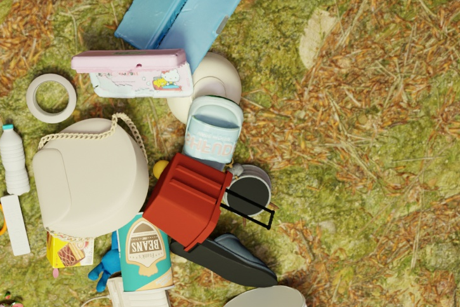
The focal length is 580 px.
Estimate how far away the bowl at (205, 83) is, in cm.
111.0
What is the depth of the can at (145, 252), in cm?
110.4
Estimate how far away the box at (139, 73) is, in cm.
104.5
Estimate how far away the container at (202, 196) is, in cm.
105.6
